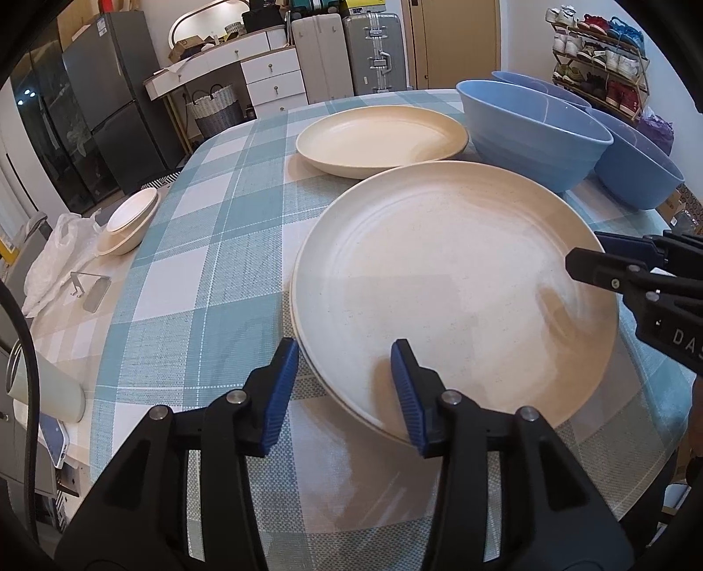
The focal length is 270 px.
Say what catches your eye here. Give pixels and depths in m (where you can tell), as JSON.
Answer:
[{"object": "pale cup", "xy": [44, 387]}, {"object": "plastic bag", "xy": [57, 259]}, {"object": "metal stand", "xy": [96, 294]}, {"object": "large cream plate", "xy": [457, 281], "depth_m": 0.176}, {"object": "phone", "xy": [55, 435]}, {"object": "table", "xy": [211, 246], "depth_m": 0.274}]

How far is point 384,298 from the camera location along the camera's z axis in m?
0.17

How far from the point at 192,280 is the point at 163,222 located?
167mm

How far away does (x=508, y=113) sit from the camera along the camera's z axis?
173mm

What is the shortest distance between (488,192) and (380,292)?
139 mm

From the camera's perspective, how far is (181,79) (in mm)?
1330

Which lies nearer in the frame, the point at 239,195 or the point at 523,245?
the point at 523,245

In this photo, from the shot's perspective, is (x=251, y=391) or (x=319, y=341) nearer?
(x=251, y=391)

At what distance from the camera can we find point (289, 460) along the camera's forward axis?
0.14 meters

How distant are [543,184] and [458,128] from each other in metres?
0.16

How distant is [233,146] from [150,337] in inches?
16.77

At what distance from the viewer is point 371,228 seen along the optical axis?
20.5 cm

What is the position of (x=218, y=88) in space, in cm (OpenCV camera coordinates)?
(-103.6, -153.0, 165.1)

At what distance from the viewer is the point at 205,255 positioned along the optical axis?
26.6 cm

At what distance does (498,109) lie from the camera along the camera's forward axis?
179mm

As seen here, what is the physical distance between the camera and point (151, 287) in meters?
0.25

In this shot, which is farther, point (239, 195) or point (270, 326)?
point (239, 195)

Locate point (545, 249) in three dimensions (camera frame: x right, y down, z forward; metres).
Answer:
(0.162, -0.021, 0.175)
